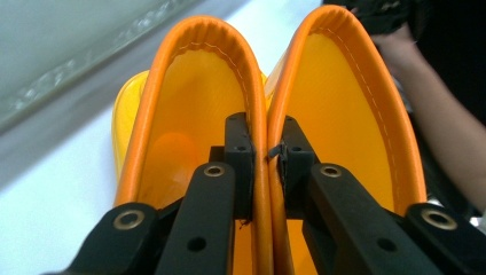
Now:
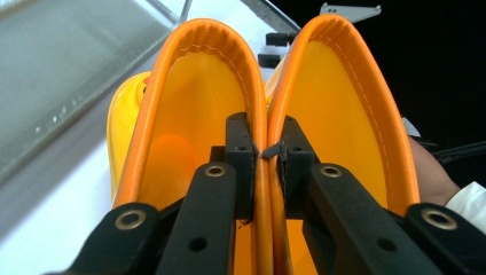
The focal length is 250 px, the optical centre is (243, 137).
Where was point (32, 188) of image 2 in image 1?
[97, 94]
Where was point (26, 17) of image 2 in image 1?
out of view
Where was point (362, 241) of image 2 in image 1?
on the gripper
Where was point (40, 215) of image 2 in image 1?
[103, 121]
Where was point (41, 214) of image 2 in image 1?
[104, 120]
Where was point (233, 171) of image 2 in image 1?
on the gripper
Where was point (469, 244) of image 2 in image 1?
on the gripper
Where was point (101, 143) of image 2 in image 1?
hidden
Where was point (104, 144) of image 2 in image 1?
hidden
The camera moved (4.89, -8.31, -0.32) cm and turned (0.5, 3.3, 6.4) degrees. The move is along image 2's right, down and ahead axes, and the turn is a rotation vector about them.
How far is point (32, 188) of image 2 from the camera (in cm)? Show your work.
Match in image 1: (97, 94)
Lens distortion: small
Corrected for the turn = (97, 94) rotated by (-0.5, -3.3, -6.4) degrees = (73, 113)
Parallax in y = 113 - 188 = -75 px
Pixels from centre = 113 - 137 = -24 px
Depth = (focal length * move down - pixels from centre * move ahead) / parallax = (250 * (-8.31) - (-24) * (-0.32)) / (-75) = (-2077.5 - 7.68) / (-75) = -2085.18 / (-75) = 27.8 cm
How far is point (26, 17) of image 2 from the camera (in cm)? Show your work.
Match in image 1: out of view, so can't triangulate
Depth ~ 32.3 cm
